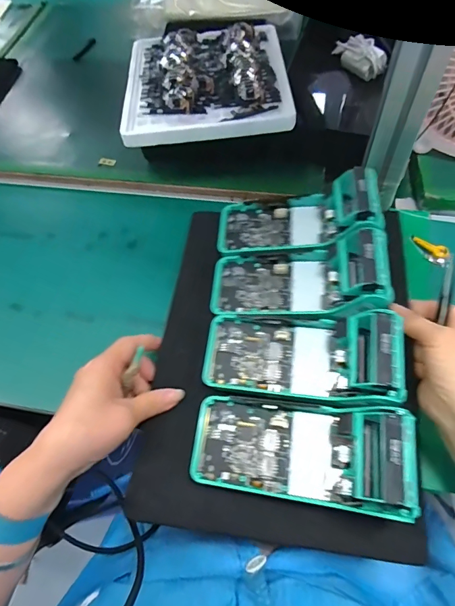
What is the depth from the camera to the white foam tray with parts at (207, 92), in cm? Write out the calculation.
Edges: (120, 122), (294, 105)
True size across the line of sight ≈ 22.9 cm
Size in pixels = √((294 − 120)² + (122 − 105)²) = 175 px
Focal length ≈ 380 px
Distance from the camera = focal length × true size / size in pixels = 380 × 22.9 / 175 = 49.7 cm
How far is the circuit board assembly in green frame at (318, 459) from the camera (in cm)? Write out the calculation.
Edges: (196, 430), (418, 468)
True size across the line of sight ≈ 19.0 cm
Size in pixels = √((418 − 196)² + (468 − 430)²) = 225 px
Distance from the camera = focal length × true size / size in pixels = 380 × 19.0 / 225 = 32.1 cm
